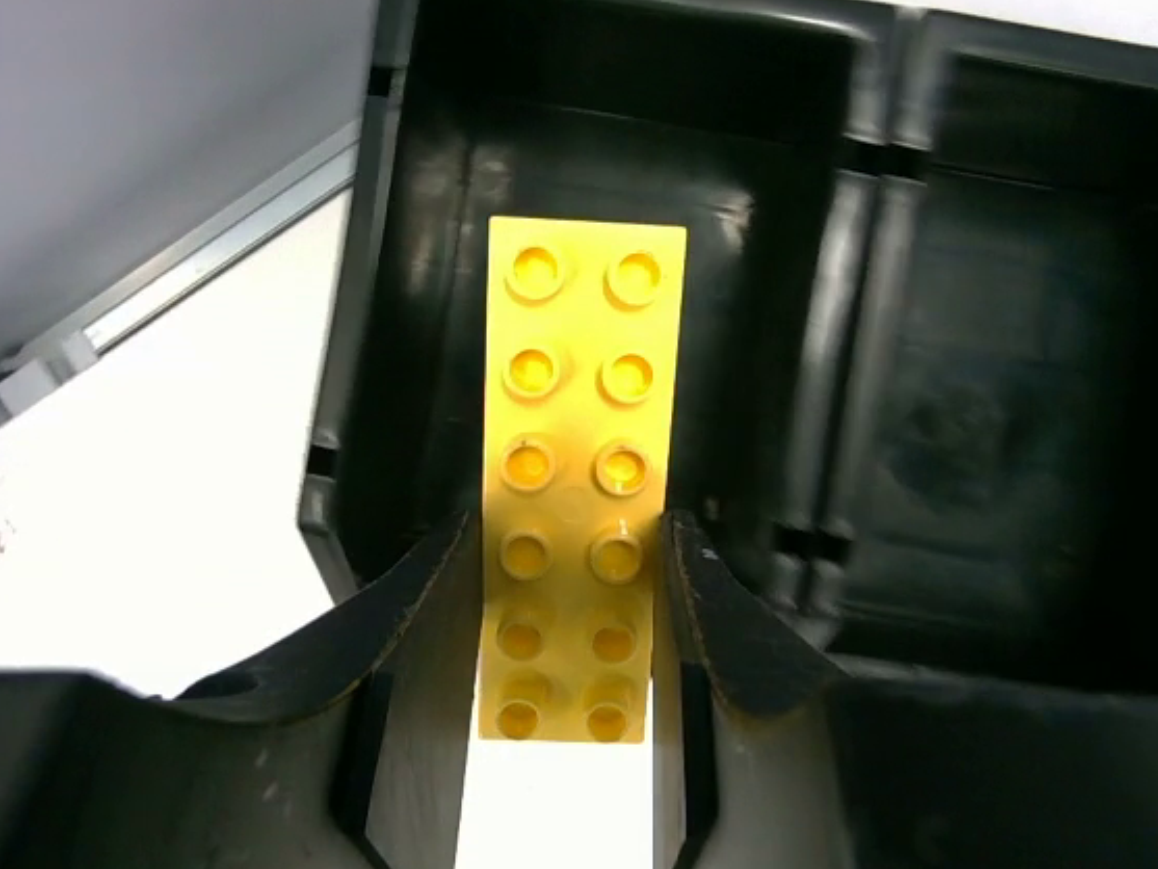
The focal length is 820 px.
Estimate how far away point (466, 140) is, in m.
0.25
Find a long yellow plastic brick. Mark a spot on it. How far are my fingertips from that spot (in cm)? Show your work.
Where the fingertips would meet: pixel (556, 534), depth ≈ 14.9 cm
Long yellow plastic brick: pixel (583, 294), depth ≈ 12.8 cm
Ahead = object depth − fingertip depth = 12.8 − 14.9 = -2.1 cm
Right of the fingertips ≈ 0.5 cm
Down from the fingertips ≈ -4.0 cm
Straight-line distance = √(ahead² + right² + down²) = √((-2.1)² + 0.5² + (-4.0)²) = 4.5 cm
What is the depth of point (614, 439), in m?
0.13
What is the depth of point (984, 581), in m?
0.26
